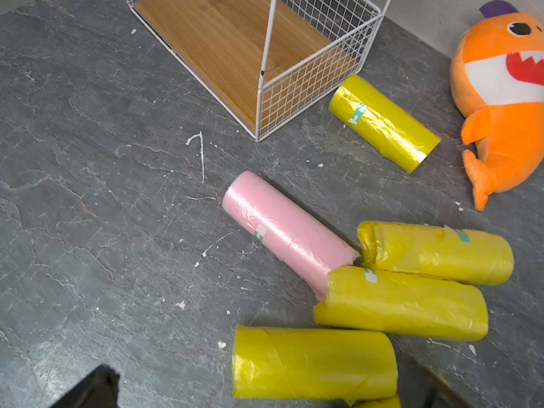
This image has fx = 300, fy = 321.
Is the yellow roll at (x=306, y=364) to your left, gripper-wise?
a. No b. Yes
a.
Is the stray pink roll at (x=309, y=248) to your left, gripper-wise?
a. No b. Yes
a.
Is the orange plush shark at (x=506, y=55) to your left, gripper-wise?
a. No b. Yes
a.
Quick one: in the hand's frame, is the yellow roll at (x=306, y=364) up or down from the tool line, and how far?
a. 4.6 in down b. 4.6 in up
a.
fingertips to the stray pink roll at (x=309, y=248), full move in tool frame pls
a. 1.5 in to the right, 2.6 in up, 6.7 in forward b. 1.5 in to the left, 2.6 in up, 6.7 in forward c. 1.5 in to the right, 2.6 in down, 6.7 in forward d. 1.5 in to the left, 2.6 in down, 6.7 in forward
c.
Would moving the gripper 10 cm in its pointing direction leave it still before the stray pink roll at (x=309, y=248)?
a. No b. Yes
b.
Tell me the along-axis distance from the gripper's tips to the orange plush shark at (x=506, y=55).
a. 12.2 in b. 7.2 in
a.
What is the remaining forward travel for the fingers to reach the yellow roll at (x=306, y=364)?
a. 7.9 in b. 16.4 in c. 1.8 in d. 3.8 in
d.
